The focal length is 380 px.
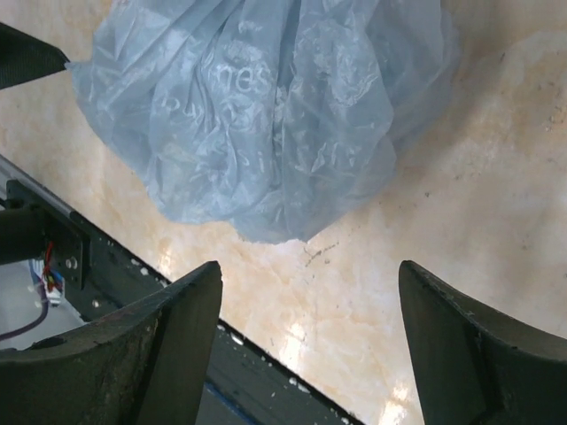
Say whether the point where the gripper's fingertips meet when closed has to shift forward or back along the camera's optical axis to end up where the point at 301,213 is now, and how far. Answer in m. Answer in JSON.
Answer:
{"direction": "forward", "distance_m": 0.020}

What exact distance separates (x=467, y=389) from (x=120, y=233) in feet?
1.240

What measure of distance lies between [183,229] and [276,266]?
10.2cm

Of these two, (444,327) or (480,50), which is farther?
(480,50)

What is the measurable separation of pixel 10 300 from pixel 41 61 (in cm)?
49.9

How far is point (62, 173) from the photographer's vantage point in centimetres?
45.7

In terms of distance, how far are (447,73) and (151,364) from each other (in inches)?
6.17

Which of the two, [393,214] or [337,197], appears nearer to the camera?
[337,197]

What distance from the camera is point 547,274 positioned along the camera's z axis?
16.5 cm

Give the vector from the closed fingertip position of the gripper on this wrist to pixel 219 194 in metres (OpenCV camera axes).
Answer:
(-0.041, -0.030, 0.040)

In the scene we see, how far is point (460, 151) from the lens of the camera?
7.15 inches

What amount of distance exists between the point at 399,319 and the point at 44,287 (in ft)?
1.597

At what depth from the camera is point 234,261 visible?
0.298 meters

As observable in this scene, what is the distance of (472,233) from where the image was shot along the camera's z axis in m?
0.183

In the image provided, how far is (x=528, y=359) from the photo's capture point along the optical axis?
2.26 inches

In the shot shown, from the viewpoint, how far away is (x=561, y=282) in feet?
0.529

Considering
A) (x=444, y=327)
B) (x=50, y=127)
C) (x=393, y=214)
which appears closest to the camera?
(x=444, y=327)

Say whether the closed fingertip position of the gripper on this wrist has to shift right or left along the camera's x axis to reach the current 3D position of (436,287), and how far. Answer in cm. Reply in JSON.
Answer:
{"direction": "right", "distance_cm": 3.4}

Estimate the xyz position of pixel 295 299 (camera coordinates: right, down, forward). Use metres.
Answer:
(0.009, 0.060, 0.265)

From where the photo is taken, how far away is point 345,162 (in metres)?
0.148

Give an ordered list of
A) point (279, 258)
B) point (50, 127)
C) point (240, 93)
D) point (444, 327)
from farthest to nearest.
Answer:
point (50, 127)
point (279, 258)
point (240, 93)
point (444, 327)

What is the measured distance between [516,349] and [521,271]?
0.419 ft

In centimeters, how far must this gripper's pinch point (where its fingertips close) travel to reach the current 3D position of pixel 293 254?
11.1

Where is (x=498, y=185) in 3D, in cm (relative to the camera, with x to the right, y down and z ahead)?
(10.2, -1.3, 17.3)

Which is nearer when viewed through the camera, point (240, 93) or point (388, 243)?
point (240, 93)

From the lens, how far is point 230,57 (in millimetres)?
157

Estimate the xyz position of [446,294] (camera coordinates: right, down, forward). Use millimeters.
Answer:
(45, 23, 103)
